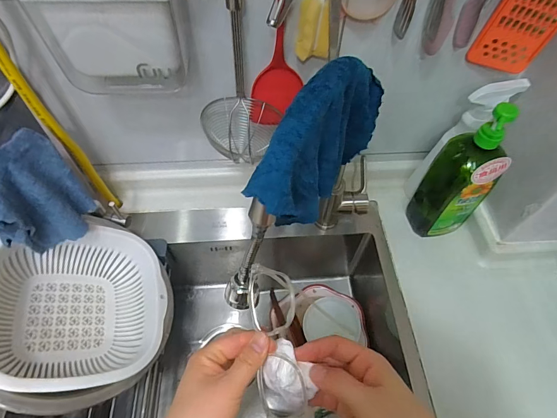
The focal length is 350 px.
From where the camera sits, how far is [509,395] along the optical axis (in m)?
0.52

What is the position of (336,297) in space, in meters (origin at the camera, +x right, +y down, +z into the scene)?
(0.122, 0.186, 0.743)

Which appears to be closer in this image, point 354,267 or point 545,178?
point 545,178

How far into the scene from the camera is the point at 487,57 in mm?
522

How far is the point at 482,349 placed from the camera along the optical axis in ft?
1.81

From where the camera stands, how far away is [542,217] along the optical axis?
1.812ft

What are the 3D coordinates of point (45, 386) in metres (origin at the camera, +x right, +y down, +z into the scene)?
(-0.301, 0.229, 0.456)

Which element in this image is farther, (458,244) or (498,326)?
(458,244)

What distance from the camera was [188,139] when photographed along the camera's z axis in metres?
0.72

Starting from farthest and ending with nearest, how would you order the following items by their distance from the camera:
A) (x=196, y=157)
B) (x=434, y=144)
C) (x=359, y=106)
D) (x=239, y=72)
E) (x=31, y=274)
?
(x=196, y=157) → (x=434, y=144) → (x=31, y=274) → (x=239, y=72) → (x=359, y=106)

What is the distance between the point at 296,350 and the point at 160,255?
1.362 ft

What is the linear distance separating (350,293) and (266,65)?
516 mm

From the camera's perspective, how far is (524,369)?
20.87 inches

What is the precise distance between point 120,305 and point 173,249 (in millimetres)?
179

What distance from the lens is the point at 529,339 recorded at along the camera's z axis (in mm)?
554

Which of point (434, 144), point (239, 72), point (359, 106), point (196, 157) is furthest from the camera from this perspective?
point (196, 157)

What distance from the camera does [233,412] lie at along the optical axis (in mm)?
277

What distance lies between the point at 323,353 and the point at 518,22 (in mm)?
504

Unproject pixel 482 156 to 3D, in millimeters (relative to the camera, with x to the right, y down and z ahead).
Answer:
(309, -80, 534)

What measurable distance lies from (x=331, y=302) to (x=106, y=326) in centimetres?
42.1

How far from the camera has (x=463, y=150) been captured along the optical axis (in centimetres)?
55.7

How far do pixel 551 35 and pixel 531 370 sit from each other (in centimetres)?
48.4
